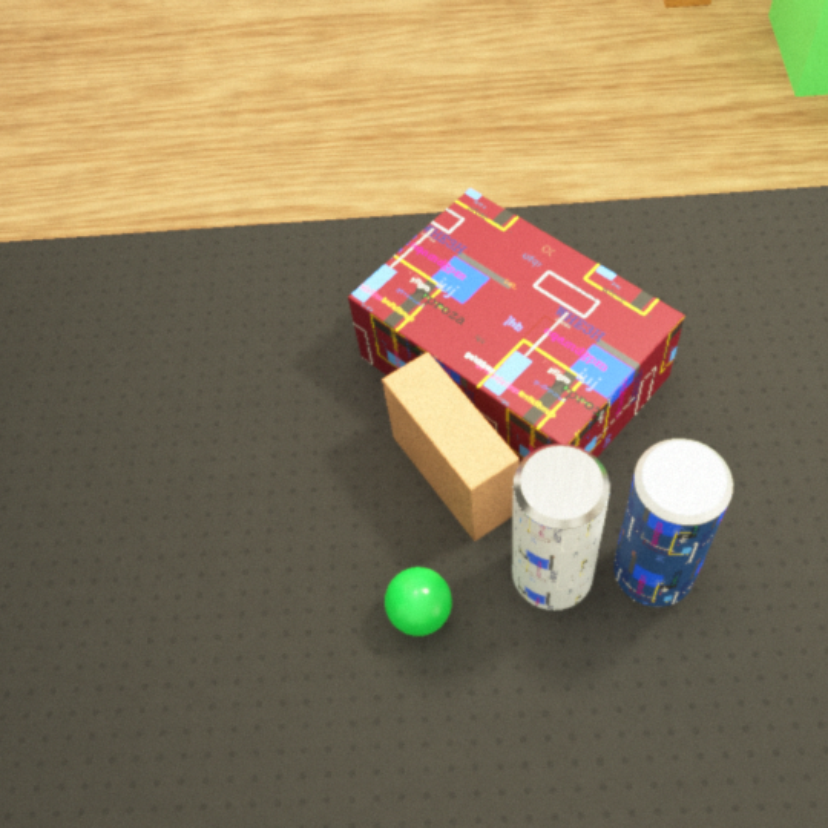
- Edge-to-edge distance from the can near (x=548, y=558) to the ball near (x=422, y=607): 0.043 meters
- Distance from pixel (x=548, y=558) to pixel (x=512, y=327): 0.176 meters
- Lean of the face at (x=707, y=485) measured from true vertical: 90 deg
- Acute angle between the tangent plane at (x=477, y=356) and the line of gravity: 90 deg
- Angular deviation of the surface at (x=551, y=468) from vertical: 90 deg
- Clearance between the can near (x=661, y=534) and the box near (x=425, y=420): 0.072 meters
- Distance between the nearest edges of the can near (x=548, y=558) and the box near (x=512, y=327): 0.029 meters
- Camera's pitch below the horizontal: 58 deg
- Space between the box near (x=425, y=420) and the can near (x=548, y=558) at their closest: 0.023 meters
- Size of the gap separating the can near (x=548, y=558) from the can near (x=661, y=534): 0.014 meters
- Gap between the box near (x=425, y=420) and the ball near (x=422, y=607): 0.040 meters
